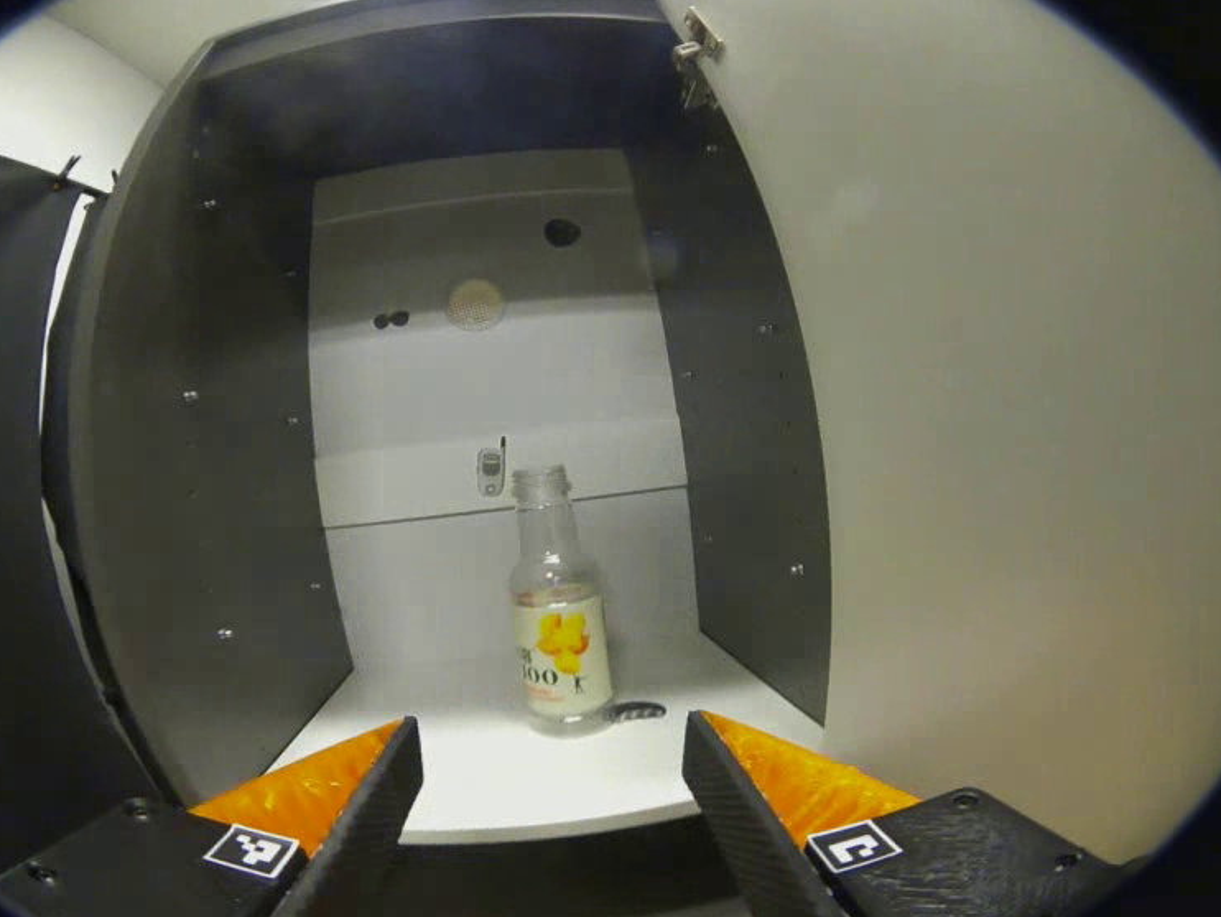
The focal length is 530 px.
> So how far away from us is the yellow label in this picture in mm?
312
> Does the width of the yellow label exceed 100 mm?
no
